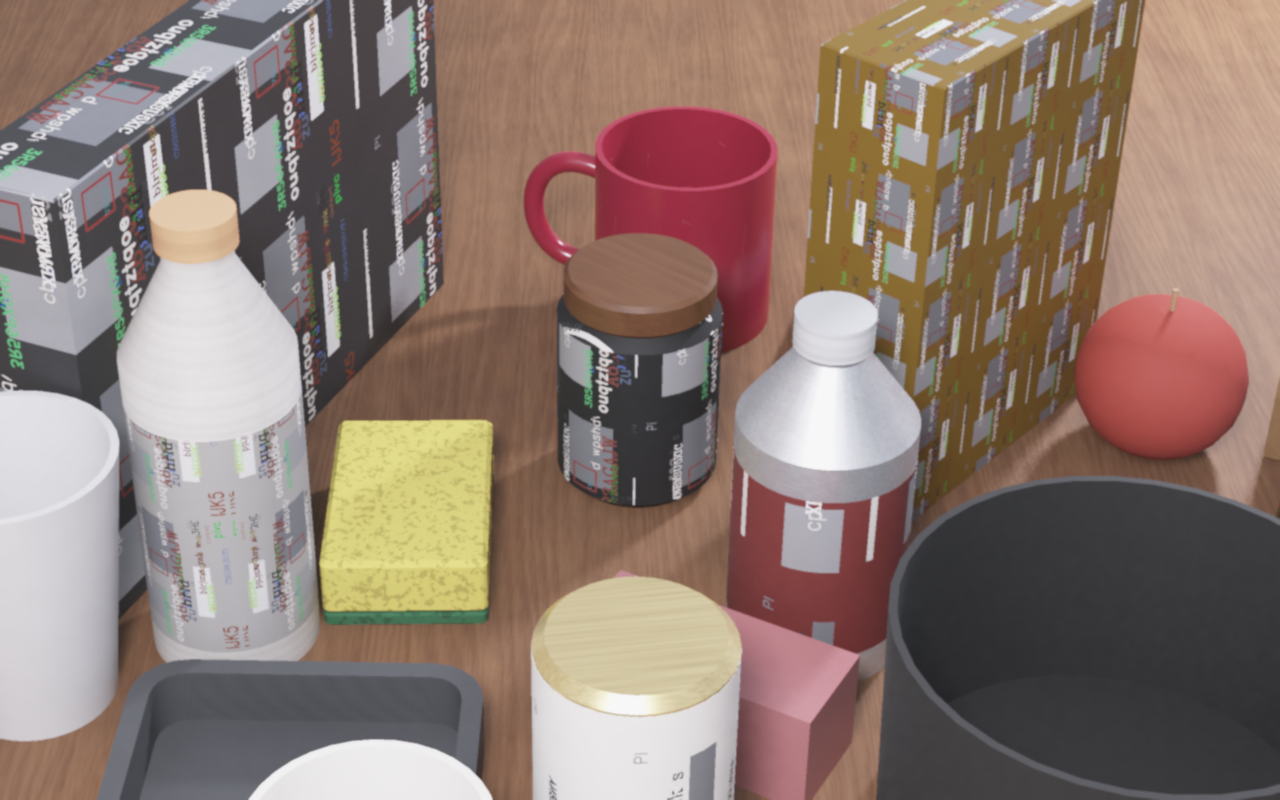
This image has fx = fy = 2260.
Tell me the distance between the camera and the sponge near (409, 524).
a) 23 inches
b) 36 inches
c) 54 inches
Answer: b
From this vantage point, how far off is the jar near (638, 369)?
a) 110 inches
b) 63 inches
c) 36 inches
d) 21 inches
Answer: c
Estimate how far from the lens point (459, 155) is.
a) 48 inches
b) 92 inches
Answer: a
